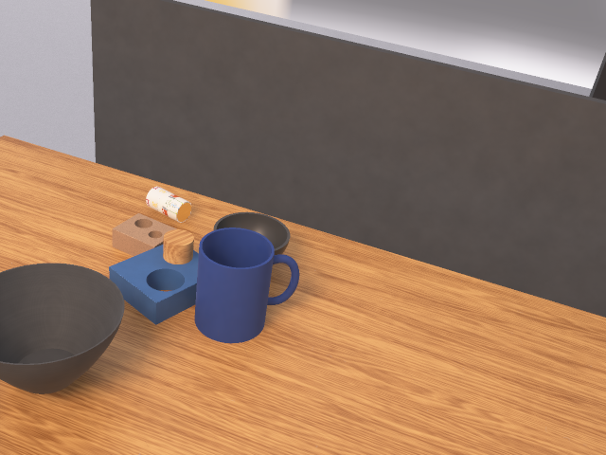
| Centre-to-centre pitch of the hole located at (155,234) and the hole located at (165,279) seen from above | 10.5 cm |
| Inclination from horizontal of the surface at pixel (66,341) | 53 deg |
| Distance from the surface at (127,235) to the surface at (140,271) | 8.7 cm |
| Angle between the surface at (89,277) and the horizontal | 75 deg |
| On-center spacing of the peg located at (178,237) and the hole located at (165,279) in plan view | 5.2 cm |
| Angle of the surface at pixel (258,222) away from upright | 16 deg |
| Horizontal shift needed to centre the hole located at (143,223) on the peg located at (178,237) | 9.3 cm |
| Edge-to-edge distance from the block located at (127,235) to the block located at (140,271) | 0.5 cm |
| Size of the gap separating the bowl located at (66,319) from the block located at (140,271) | 6.7 cm |
